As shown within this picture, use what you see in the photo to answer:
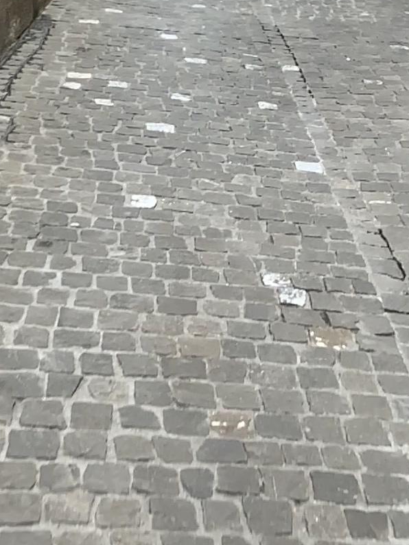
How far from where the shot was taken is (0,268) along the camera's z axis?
3022 mm

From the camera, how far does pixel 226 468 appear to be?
2.28 metres

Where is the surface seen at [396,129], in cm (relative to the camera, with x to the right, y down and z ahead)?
(83, -62, 469)

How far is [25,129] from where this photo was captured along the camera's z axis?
425 cm

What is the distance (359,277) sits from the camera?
325cm

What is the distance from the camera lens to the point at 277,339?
2835 millimetres

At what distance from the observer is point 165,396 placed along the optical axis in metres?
2.52

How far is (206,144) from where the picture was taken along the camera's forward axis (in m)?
4.26

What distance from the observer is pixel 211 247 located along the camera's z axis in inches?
131

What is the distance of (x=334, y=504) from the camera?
7.26 feet
